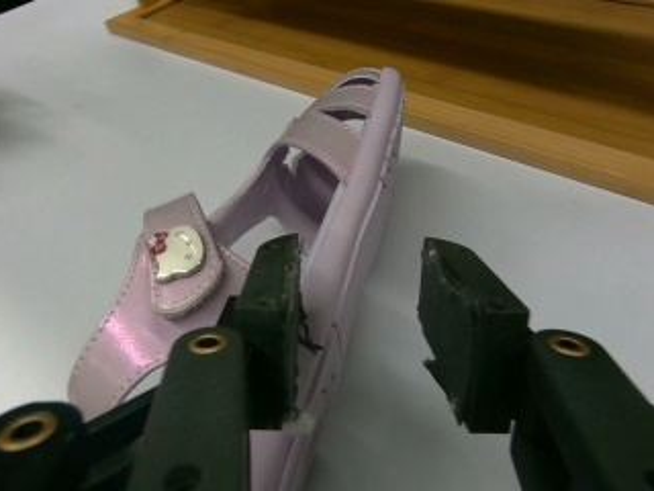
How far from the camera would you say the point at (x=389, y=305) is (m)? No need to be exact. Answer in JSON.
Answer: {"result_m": 0.18}
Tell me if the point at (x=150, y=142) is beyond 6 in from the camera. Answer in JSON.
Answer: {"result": true}
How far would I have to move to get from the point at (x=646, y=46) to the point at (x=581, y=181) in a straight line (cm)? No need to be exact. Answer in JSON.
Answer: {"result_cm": 15}
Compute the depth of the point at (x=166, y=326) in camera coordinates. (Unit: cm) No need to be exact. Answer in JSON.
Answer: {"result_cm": 9}
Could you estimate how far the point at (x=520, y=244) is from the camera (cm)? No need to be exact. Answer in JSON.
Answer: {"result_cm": 19}
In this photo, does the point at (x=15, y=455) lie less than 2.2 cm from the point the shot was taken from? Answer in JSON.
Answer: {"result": false}
